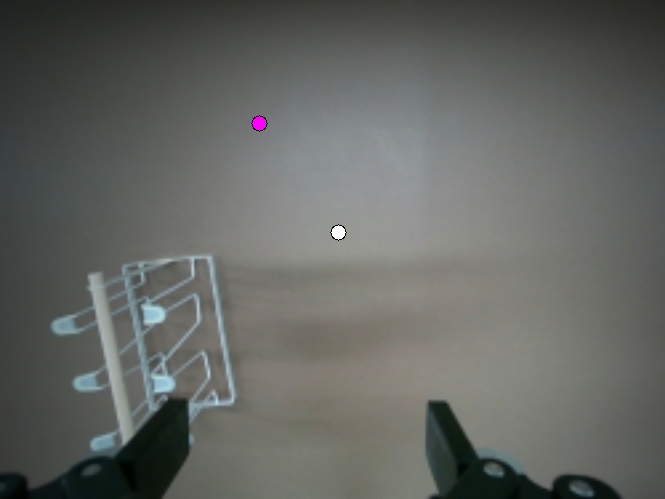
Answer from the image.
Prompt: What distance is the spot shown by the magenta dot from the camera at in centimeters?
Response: Approximately 54.3 centimeters.

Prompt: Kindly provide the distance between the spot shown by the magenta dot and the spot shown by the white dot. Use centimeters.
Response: Approximately 18.2 centimeters.

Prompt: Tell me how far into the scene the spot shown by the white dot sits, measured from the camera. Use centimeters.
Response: Approximately 56.3 centimeters.

